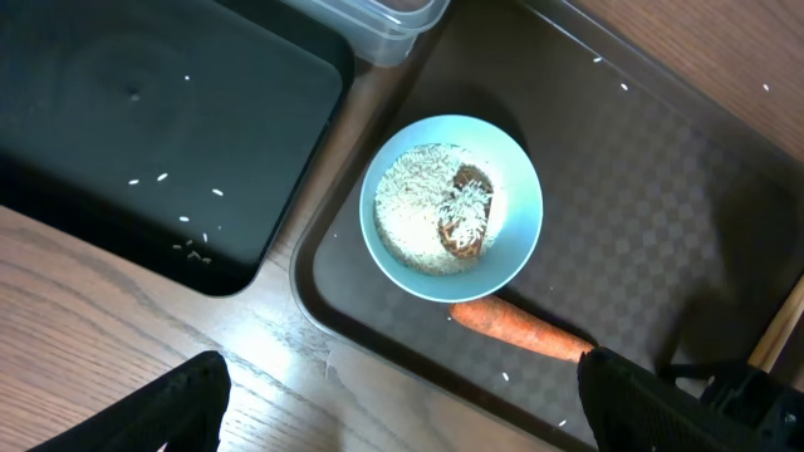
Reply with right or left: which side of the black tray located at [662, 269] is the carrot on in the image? left
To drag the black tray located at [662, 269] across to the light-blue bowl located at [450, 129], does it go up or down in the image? up
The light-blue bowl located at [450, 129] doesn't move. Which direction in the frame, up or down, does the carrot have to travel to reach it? up
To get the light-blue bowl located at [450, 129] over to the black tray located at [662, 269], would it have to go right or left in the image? right
